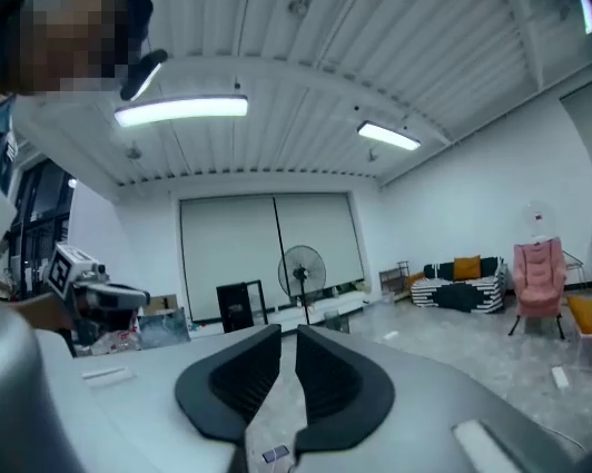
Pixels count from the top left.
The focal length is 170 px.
<question>Identify whichever of the surface at (159, 176) and the surface at (334, 101) lies farther from the camera.</question>
<answer>The surface at (159, 176).</answer>
<question>Depth to the surface at (264, 196), please. A rough figure will do. Spell it out.</question>
<answer>Three hundred twenty-eight centimetres.</answer>
<question>Which is the far one, the surface at (432, 240) or the surface at (309, 106)?</question>
<answer>The surface at (432, 240).</answer>
<question>Need to know how much deeper the surface at (339, 268) is than the surface at (401, 324). A rough figure will do. Spell it out.</question>
<answer>One hundred thirty centimetres.</answer>
<question>If you measured straight from the surface at (432, 240) to the surface at (159, 176) with a ruler, what would you get? A rough figure will do. Spell it out.</question>
<answer>Five hundred twenty-nine centimetres.</answer>
